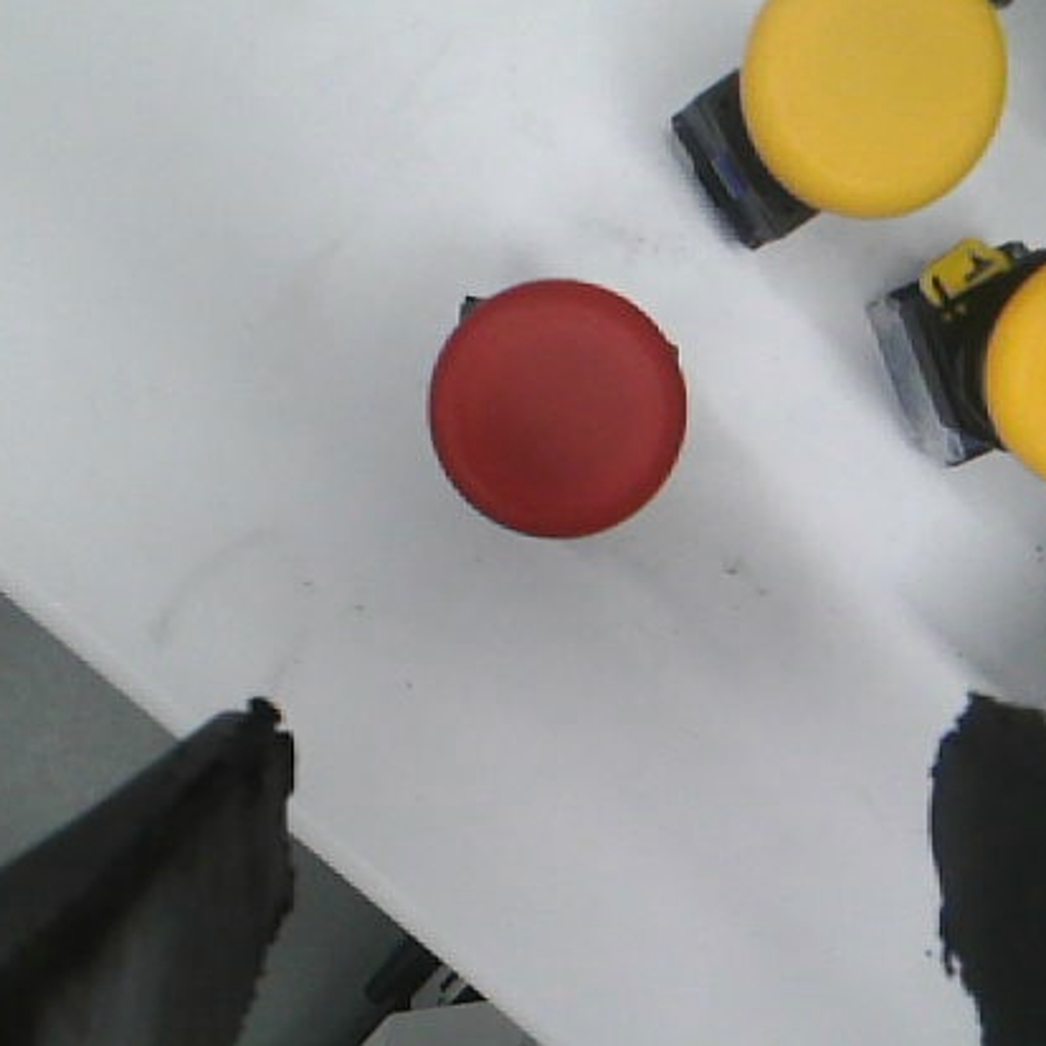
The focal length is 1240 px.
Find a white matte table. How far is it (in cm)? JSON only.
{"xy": [191, 257], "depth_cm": 24.7}
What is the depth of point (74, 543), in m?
0.254
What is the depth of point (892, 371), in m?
0.259
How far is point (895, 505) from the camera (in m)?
0.265
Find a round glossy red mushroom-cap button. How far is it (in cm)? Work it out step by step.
Pixel: (555, 403)
Edge pixels: (558, 279), (558, 538)
Apparent span = 538 - 279 = 259 px
True span ~ 3.8 cm
Distance from the camera = focal length * true span / apparent span = 1240 * 3.8 / 259 = 18.2 cm
